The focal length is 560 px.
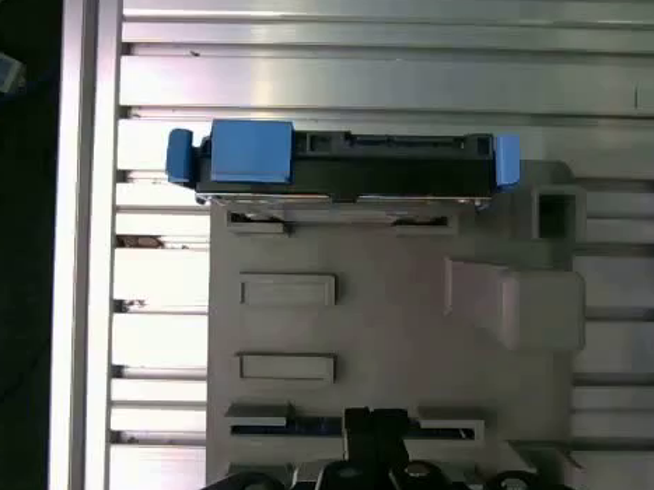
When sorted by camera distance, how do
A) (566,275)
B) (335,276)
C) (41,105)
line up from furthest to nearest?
(41,105) → (335,276) → (566,275)

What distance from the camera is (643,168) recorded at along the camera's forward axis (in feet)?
1.107

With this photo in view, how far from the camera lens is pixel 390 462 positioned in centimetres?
12.8

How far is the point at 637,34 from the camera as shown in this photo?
337 mm

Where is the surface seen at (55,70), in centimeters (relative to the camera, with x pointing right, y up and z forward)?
(-57.7, 37.1, 116.9)

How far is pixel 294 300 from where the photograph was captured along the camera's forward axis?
12.83 inches

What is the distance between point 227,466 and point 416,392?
0.394 feet

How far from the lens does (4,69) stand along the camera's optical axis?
1.151 m

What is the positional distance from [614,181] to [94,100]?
0.329 meters

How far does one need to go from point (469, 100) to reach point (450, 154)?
6.75 inches

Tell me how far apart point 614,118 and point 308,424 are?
264mm

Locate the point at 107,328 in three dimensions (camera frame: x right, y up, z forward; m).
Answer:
(-0.134, -0.051, 0.343)

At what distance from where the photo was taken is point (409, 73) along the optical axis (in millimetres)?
340

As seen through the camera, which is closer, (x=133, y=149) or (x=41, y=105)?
(x=133, y=149)

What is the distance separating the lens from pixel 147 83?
1.126 ft

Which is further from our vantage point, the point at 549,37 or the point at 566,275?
the point at 549,37

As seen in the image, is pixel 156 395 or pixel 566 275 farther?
pixel 156 395

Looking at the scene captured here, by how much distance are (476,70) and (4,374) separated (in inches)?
47.23

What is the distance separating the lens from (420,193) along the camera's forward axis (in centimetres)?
18.6

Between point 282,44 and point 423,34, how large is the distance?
0.290 feet

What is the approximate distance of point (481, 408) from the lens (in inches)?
13.10

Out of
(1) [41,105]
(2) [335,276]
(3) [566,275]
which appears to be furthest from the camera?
(1) [41,105]

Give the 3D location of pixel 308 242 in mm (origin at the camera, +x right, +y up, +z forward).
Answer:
(-11, 1, 332)
